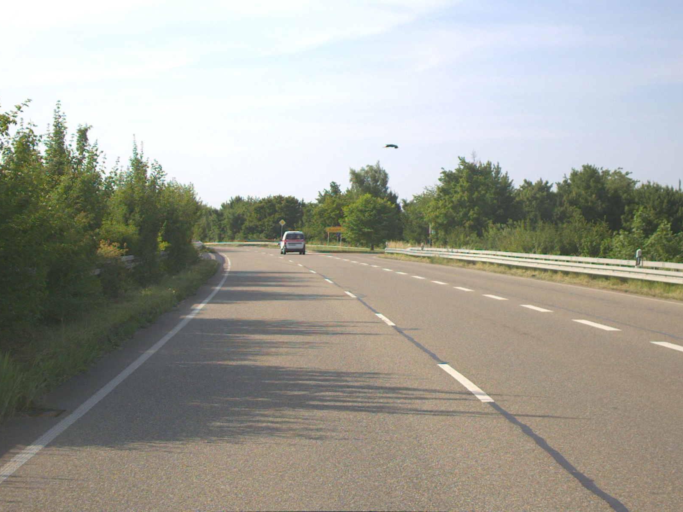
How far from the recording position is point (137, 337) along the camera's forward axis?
21.5 m

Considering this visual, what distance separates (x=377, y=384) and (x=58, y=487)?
22.7 ft

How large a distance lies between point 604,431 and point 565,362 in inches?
263

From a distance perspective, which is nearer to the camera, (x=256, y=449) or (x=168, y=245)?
(x=256, y=449)

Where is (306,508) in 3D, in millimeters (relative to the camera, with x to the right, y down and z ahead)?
(-199, 1441, 8398)

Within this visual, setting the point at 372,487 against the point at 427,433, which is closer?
the point at 372,487

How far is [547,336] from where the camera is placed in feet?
78.0

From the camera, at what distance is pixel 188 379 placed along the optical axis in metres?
15.9

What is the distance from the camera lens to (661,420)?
41.7 feet

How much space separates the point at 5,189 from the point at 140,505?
792 cm

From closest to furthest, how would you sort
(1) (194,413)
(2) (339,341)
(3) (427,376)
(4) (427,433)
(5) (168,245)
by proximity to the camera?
(4) (427,433), (1) (194,413), (3) (427,376), (2) (339,341), (5) (168,245)

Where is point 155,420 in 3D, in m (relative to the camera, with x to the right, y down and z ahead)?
(-1.57, 1.38, 12.31)

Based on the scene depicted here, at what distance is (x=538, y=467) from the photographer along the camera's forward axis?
10.0m

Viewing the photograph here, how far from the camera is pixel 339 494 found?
8.91 m

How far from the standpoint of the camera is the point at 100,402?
13628mm

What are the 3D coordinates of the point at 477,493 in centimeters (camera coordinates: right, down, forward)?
(83, 145, 897)

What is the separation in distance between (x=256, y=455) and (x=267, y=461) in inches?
11.6

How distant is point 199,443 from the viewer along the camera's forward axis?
36.1 ft

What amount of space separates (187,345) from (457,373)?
495 centimetres

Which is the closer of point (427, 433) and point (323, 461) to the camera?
point (323, 461)

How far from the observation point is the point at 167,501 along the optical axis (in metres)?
8.52

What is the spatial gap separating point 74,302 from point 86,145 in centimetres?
435

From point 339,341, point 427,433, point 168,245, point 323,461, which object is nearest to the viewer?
point 323,461
